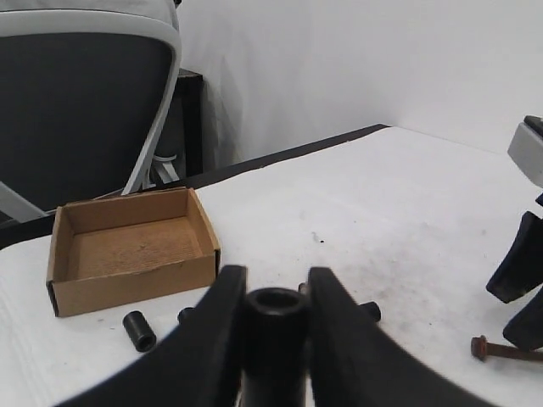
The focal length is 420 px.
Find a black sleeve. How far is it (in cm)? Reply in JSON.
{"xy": [275, 331], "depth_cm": 10.1}
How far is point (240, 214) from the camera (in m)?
0.568
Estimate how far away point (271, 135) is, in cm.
134.0
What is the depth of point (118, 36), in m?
0.697
